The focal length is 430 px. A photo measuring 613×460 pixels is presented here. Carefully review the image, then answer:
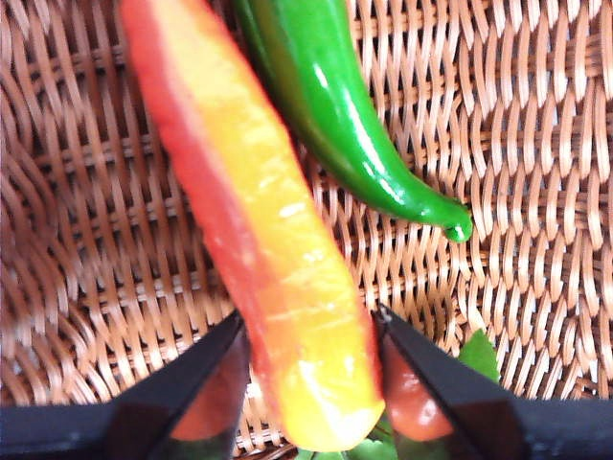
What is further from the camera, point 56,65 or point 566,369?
point 566,369

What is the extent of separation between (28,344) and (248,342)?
0.241 feet

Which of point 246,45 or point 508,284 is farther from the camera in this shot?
point 508,284

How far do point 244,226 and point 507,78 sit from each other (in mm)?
97

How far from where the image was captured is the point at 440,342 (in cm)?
17.0

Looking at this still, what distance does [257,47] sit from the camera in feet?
0.368

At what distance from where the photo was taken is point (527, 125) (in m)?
0.135

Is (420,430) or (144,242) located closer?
(420,430)

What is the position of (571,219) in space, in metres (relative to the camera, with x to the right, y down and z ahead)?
(0.079, -0.003, 0.134)

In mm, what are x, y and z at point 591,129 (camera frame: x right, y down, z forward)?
(78, -28, 123)

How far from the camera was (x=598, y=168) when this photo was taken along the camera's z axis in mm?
125

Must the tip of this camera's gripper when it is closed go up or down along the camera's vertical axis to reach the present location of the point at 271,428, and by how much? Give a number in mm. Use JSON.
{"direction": "down", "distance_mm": 48}

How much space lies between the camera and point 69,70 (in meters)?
0.118

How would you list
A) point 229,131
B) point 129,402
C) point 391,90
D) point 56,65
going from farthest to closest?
point 391,90, point 56,65, point 229,131, point 129,402

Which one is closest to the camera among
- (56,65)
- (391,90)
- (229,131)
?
(229,131)

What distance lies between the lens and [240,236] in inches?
3.88

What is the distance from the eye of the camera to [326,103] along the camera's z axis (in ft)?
0.371

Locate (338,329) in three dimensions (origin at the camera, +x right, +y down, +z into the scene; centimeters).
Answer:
(0.6, 2.3, 10.1)

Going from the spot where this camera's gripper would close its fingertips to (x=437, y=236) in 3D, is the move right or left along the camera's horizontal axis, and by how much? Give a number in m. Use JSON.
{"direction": "right", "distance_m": 0.045}

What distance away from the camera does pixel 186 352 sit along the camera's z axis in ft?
0.318

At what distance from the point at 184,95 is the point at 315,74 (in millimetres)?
34

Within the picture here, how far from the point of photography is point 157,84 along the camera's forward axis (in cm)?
9.6

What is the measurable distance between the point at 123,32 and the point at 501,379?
0.574ft

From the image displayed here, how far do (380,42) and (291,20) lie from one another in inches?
1.60

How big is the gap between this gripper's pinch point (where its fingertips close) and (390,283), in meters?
0.040

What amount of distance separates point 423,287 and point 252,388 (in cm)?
8.1

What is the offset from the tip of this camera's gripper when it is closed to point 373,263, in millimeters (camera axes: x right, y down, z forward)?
(21, -15, 22)
